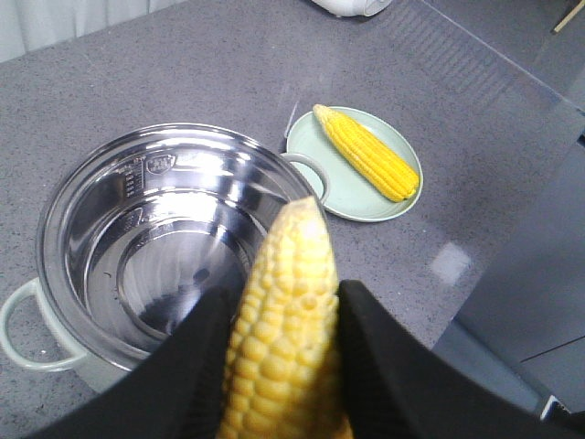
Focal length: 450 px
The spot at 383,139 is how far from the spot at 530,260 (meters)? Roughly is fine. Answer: ~0.72 m
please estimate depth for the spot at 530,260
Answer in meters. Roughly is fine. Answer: ~1.15 m
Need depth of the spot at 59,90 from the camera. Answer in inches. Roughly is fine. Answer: ~23 in
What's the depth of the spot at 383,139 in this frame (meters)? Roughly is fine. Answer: ~0.67 m
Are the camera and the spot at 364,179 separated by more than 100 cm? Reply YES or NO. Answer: NO
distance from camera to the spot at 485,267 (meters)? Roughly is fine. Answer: ~0.61 m
